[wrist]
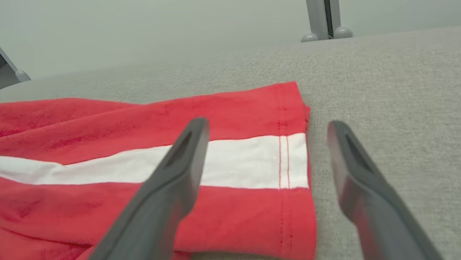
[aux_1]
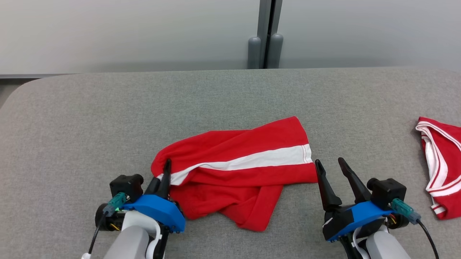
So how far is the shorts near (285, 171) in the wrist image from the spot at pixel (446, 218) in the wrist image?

3.4 inches

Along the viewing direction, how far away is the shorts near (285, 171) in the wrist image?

7.0 inches

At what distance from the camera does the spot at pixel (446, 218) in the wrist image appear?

5.6 inches

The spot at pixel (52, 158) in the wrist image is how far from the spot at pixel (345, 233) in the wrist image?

7.8 inches

